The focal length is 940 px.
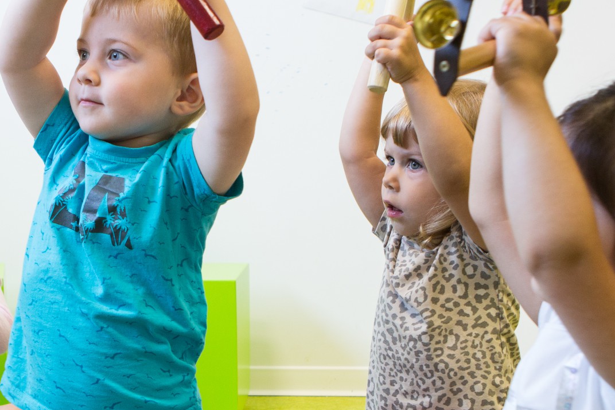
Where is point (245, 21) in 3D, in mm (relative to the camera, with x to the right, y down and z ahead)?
(-162, -466, 2435)

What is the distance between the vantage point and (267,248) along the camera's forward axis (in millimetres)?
2485

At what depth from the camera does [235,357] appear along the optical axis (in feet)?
6.71

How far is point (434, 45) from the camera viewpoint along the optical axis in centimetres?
71

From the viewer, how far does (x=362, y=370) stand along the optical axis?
2.50 metres

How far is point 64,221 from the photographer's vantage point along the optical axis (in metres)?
1.20

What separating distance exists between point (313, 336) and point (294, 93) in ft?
2.10

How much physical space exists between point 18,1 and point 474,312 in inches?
31.5

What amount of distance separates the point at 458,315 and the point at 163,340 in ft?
1.59

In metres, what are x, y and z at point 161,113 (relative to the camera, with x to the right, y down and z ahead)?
(-0.19, -0.11, 1.18)

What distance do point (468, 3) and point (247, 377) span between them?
1.73 metres

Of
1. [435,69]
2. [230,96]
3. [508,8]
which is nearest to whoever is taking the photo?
[435,69]

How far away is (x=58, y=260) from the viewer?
3.94 ft

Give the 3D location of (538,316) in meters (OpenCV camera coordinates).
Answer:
(0.22, 0.11, 0.93)

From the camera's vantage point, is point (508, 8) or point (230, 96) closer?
point (508, 8)

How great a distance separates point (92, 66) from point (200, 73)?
7.2 inches

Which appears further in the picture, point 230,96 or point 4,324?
point 4,324

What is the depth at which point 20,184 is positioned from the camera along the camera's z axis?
7.98 ft

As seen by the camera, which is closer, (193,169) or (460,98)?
(193,169)

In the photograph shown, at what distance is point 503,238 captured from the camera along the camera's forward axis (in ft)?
2.99

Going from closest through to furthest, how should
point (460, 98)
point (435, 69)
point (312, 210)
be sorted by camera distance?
point (435, 69)
point (460, 98)
point (312, 210)

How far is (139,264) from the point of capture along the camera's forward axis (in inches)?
46.2

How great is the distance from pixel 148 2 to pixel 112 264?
0.33 meters
